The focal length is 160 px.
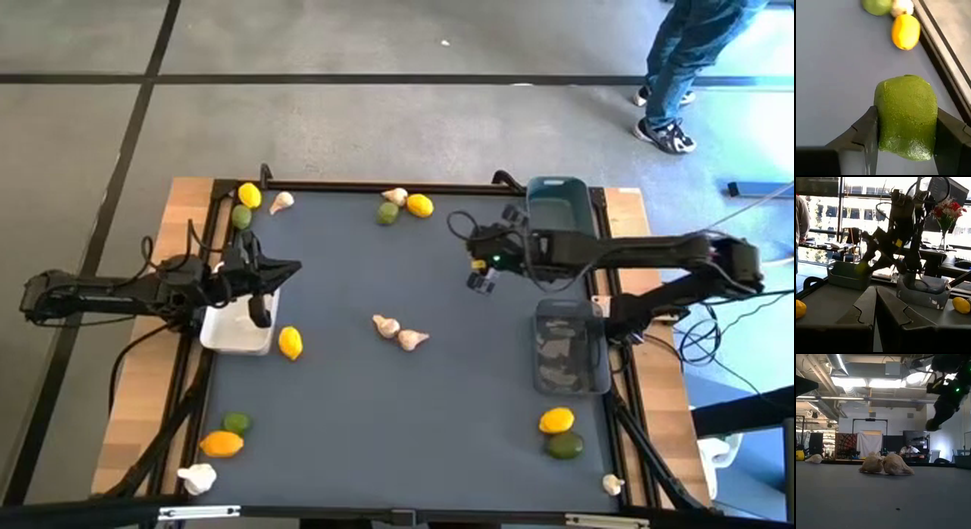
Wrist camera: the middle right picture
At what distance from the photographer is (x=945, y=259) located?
45.39 inches

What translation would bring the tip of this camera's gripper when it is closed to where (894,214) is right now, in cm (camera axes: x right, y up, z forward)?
(3.2, 15.1, 31.3)

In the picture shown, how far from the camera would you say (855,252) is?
2895 millimetres

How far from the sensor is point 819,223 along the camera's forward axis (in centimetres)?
346.4

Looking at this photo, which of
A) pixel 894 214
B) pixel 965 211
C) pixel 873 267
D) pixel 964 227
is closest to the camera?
pixel 894 214

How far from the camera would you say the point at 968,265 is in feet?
3.571

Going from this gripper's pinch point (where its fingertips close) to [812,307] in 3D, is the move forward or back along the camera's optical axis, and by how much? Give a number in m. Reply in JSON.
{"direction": "forward", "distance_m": 0.369}

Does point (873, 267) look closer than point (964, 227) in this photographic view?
Yes

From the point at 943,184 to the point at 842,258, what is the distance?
1708 mm

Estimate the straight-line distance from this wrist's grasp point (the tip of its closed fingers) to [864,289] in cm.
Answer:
56.4

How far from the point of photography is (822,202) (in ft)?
11.010

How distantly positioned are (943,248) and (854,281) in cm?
88.2

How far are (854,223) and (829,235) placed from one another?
0.664 meters

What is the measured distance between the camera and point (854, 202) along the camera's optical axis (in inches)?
130.55

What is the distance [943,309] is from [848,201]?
3266mm

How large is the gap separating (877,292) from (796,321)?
406 mm

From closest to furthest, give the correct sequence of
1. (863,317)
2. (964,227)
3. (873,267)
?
(863,317)
(873,267)
(964,227)

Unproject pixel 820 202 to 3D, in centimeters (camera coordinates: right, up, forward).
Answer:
(-140.6, 137.6, 335.9)

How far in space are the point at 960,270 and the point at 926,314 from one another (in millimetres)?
556

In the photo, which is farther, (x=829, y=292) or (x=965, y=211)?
(x=965, y=211)

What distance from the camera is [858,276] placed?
30.43 inches

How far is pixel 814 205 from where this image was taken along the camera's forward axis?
3.383 metres

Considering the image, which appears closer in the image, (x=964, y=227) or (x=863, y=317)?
(x=863, y=317)

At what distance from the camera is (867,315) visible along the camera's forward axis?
66 mm

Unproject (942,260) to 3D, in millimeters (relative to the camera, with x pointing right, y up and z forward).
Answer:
(385, 27, 1106)

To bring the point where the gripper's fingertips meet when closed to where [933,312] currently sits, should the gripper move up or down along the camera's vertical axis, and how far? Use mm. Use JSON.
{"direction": "down", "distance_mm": 146}

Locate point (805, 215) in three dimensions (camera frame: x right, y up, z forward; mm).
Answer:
(-879, 556, 1683)
